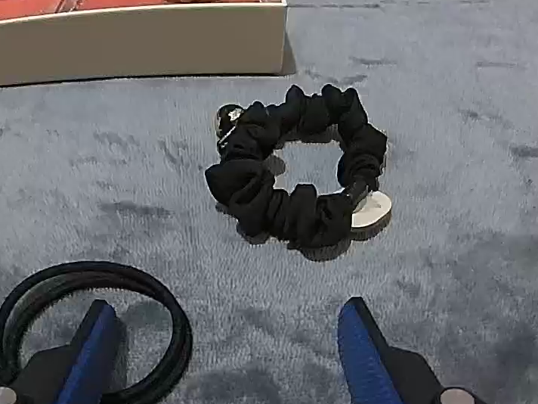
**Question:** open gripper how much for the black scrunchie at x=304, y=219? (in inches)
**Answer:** 1.9 in

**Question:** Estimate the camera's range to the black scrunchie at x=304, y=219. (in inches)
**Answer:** 5.5 in

